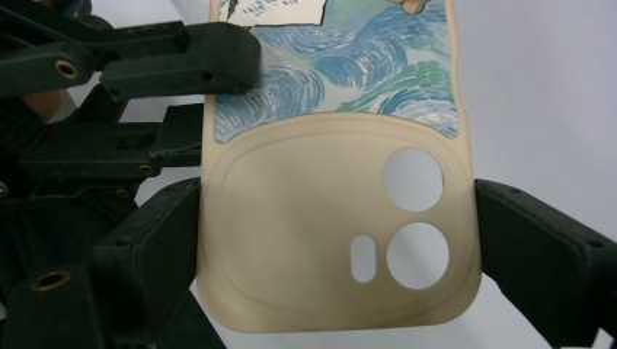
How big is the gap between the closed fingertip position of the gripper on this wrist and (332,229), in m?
0.035

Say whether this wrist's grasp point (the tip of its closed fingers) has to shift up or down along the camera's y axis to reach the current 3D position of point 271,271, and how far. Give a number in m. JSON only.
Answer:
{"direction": "down", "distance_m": 0.018}

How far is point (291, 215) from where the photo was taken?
79 mm

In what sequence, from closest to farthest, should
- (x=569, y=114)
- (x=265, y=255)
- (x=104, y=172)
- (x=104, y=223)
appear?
1. (x=265, y=255)
2. (x=104, y=172)
3. (x=569, y=114)
4. (x=104, y=223)

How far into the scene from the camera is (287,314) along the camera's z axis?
79mm

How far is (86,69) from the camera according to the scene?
0.087 m

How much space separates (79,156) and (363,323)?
117 millimetres

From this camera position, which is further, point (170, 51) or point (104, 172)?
point (104, 172)

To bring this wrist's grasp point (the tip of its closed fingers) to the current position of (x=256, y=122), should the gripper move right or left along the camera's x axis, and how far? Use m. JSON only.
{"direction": "left", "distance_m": 0.022}

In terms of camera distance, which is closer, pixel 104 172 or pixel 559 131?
pixel 104 172

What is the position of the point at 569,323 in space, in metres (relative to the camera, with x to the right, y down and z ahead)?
(0.052, 0.030, 0.062)

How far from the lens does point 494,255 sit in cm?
8.1

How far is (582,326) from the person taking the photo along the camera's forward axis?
6.1cm

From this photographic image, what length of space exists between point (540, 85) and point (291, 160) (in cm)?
22.3

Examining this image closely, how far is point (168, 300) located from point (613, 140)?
0.280m

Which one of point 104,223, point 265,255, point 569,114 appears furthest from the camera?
point 104,223

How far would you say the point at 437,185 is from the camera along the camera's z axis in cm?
23.0

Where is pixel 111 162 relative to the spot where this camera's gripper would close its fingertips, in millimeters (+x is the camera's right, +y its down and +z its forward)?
(-83, -11, 6)

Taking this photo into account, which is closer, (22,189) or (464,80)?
(22,189)

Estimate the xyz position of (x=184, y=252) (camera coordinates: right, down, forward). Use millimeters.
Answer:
(-29, 18, 74)

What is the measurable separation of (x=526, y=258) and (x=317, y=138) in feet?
0.181

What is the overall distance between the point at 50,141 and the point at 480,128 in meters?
0.246

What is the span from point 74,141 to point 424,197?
0.209 metres

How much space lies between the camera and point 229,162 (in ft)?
0.266

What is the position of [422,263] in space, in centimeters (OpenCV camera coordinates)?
(8.5, 6.6, 23.3)

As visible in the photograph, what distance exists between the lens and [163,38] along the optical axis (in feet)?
0.284

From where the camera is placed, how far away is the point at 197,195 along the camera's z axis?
80 mm
